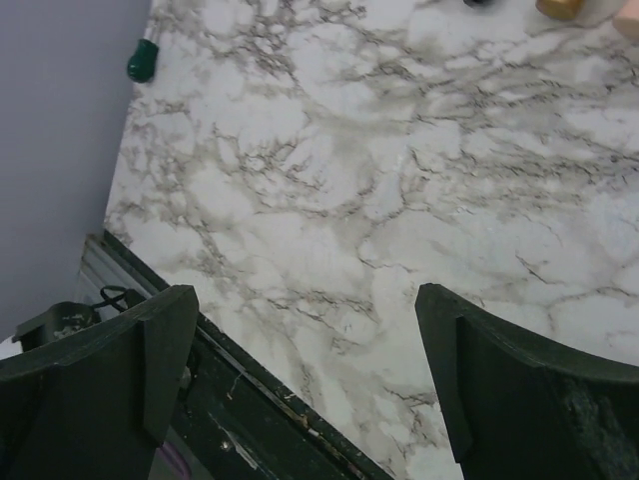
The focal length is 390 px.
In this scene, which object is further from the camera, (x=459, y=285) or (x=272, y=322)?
(x=272, y=322)

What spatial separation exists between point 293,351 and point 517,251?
0.731 ft

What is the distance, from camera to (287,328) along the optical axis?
0.387 m

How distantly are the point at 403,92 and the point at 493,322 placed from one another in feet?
0.862

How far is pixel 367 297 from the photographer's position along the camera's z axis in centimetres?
33.0

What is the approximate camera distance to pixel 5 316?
651mm

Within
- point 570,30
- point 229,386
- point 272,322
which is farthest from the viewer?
point 229,386

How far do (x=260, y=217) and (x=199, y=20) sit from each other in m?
0.300

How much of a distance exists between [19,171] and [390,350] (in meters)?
0.623

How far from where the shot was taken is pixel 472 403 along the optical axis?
3.79 inches

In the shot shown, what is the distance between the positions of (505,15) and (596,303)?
7.97 inches

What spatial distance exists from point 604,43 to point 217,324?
0.427 m

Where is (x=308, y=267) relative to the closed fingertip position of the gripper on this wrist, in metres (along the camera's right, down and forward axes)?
(-0.007, 0.004, 0.225)

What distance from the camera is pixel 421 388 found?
0.973 feet

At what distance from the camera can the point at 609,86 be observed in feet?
0.763

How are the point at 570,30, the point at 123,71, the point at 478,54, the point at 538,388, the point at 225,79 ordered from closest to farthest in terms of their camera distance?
1. the point at 538,388
2. the point at 570,30
3. the point at 478,54
4. the point at 225,79
5. the point at 123,71

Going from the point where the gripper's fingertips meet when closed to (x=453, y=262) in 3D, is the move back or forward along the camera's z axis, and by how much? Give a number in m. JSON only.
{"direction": "forward", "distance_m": 0.137}

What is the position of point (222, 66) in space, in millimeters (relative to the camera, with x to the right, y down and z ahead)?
(-123, -215, 477)

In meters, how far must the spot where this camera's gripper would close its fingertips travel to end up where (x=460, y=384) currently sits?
0.065

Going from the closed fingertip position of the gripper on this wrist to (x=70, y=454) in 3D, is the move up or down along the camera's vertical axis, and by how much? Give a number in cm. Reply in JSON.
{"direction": "down", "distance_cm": 2.1}

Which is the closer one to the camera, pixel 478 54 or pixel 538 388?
pixel 538 388

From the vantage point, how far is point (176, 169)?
0.529m

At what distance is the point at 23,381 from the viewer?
6.5 cm

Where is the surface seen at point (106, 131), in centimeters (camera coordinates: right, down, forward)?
(-36.8, -18.9, 66.3)

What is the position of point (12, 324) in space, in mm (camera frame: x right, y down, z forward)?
(-530, 141, 663)

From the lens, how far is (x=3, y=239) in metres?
0.612
